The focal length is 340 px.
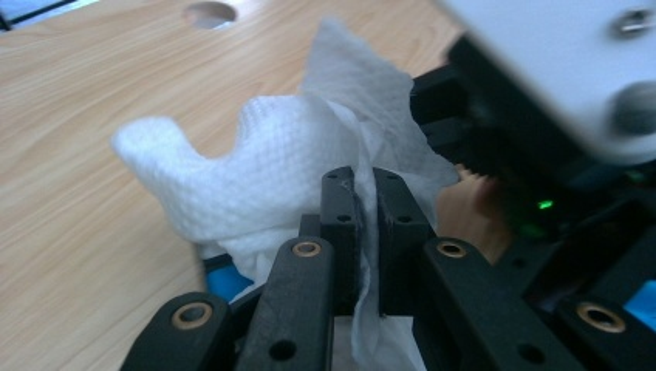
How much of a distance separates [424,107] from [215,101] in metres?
0.179

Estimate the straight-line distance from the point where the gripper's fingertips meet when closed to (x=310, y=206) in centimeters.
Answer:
1.6

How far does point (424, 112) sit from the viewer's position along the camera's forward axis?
0.115 meters

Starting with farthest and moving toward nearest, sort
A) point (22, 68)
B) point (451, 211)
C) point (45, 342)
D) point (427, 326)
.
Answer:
1. point (22, 68)
2. point (451, 211)
3. point (45, 342)
4. point (427, 326)

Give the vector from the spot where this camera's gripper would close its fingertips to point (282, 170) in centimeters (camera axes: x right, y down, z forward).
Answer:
(-2.5, -1.3, -0.1)

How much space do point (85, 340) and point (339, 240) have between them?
0.474ft

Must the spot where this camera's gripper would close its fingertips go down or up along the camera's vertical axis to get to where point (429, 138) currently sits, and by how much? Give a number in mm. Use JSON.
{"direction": "up", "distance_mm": 24}

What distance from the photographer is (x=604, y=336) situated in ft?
0.164

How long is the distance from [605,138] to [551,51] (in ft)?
0.066

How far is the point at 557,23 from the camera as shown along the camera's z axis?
0.213ft

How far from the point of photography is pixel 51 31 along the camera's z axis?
10.79 inches

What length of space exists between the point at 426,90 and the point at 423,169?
0.030m

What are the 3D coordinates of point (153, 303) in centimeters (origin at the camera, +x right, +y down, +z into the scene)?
(-8.4, 5.7, 16.1)

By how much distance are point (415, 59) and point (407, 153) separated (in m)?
0.222

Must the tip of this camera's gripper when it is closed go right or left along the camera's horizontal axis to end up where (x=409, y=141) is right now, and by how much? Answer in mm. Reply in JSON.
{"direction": "right", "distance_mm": 18}

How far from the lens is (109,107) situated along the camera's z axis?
0.760ft

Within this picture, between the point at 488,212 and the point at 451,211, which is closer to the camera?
the point at 488,212

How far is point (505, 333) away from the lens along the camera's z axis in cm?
4.8

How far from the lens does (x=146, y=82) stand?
250 mm

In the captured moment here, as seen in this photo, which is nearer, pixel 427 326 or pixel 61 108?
pixel 427 326

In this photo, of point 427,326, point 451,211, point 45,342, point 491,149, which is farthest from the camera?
point 451,211

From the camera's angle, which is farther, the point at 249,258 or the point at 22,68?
the point at 22,68

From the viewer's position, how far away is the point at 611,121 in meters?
0.064

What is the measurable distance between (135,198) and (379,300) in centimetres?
16.8

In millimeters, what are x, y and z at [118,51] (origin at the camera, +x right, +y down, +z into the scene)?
(-169, -108, 268)

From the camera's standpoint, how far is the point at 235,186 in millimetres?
110

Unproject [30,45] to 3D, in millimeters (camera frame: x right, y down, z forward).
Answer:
(-233, -110, 261)
